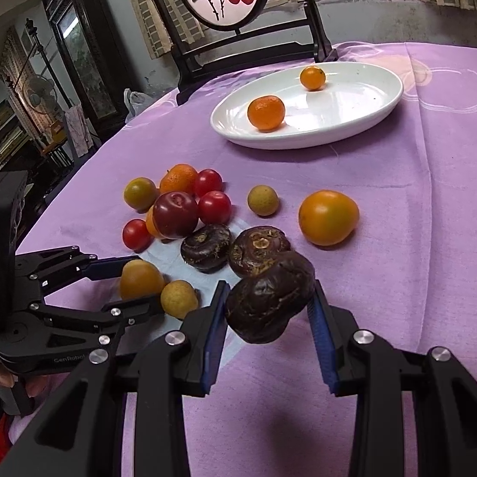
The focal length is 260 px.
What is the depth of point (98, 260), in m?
0.19
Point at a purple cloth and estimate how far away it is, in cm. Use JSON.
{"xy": [467, 241], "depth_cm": 13.8}
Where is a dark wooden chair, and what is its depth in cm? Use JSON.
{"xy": [239, 27], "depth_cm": 43.0}
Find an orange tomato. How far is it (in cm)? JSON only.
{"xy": [327, 218], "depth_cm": 16.4}
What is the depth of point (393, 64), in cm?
34.3
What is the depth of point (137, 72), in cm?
137.3
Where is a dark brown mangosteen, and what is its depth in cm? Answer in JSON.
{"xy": [269, 302], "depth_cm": 10.0}
